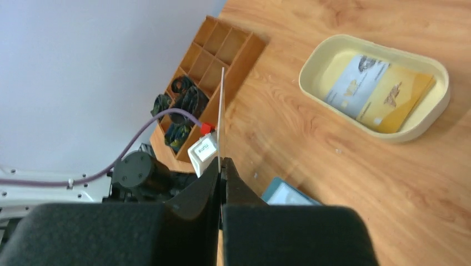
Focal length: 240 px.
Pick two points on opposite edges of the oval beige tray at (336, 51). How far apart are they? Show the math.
Physical size ≈ 19.2 cm
Edges: (301, 69), (444, 109)
Size in pixels = √((444 − 301)² + (109 − 69)²) = 148 px
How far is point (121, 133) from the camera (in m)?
0.82
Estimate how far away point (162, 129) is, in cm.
69.1
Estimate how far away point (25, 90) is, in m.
0.64
